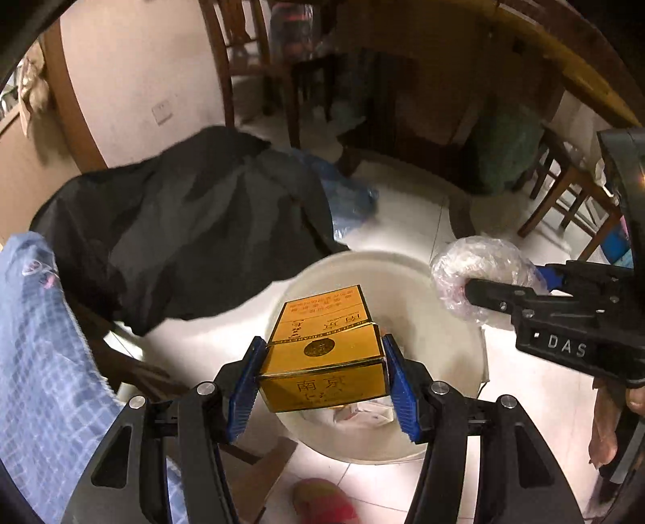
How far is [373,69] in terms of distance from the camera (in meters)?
0.655

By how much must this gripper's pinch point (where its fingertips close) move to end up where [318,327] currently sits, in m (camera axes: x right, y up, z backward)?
(-0.002, 0.008, 0.006)

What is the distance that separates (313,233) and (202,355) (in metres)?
0.413

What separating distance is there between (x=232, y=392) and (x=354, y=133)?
847mm

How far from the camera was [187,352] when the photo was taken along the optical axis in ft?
1.760

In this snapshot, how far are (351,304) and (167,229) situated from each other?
507mm

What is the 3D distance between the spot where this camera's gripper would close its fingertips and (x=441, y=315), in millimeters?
233

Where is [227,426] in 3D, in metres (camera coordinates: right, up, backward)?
(-0.029, -0.047, -0.063)

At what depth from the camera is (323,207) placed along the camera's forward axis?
23.75 inches

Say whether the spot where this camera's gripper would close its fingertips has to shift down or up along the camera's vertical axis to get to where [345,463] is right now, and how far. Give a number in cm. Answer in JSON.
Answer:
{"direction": "down", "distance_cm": 37.4}

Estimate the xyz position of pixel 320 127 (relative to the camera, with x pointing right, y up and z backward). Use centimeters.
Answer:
(-0.7, 73.3, -108.2)

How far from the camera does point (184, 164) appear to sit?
0.635m

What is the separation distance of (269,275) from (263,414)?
0.332 m

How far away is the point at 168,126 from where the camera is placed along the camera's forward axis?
749mm

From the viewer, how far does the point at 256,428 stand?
458mm

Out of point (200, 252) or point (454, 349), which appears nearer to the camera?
point (454, 349)

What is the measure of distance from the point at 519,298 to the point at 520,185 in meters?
1.181

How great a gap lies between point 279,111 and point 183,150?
0.739 m

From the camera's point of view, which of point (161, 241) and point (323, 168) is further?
point (323, 168)

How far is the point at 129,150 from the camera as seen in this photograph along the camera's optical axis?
24.99 inches

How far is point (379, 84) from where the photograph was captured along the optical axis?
66.4 cm

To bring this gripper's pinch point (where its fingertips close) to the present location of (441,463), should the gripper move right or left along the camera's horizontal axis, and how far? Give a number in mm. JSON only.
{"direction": "right", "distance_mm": 31}

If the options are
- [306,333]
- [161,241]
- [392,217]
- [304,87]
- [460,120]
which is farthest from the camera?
[304,87]

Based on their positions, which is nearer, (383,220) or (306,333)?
(306,333)

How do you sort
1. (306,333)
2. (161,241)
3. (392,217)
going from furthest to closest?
(392,217), (161,241), (306,333)

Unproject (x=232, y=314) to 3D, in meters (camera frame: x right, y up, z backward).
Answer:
(-0.226, -0.101, -0.592)

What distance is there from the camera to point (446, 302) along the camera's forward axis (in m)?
0.149
